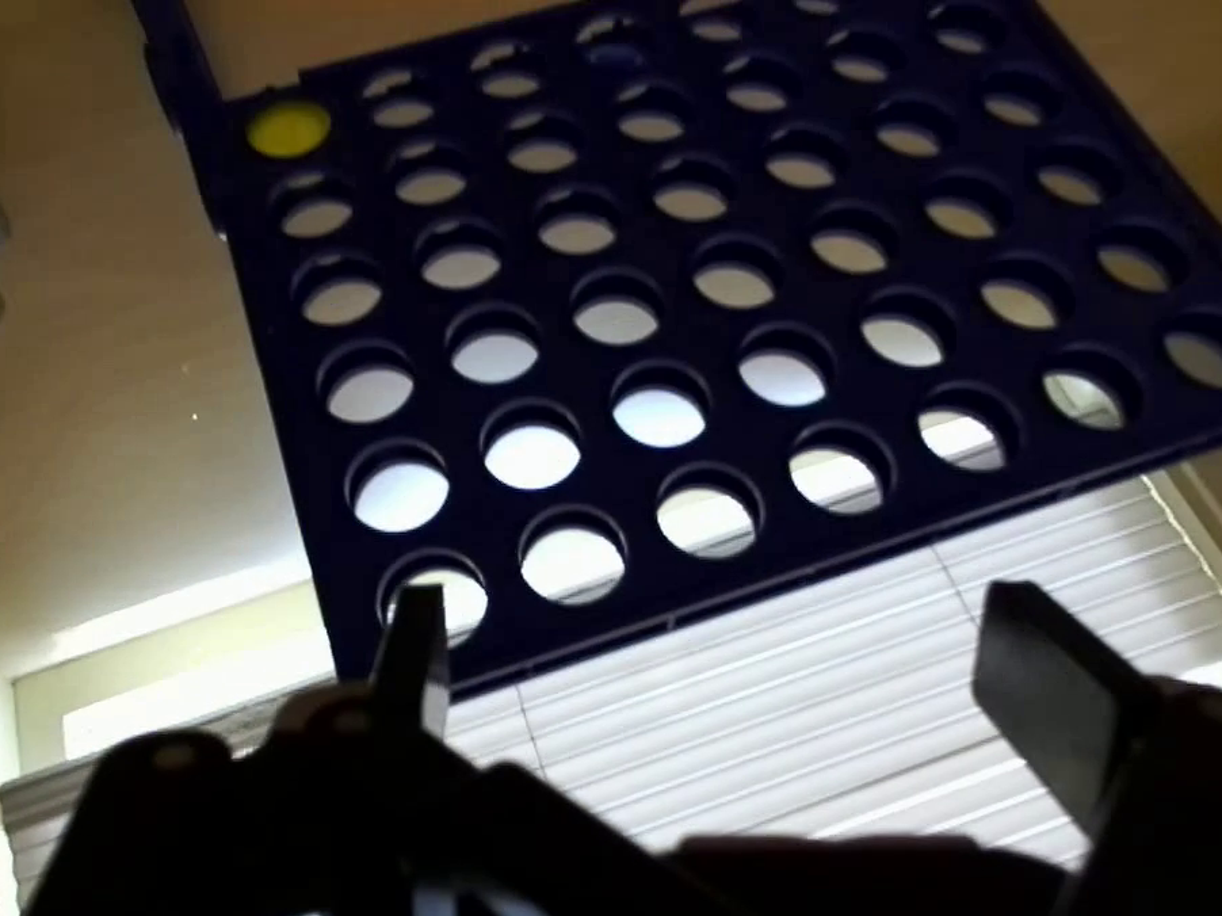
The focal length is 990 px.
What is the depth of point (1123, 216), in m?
0.271
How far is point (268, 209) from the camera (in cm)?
29.0
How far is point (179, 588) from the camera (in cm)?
69.5
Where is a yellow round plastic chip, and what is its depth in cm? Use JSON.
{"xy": [290, 129], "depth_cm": 30.3}
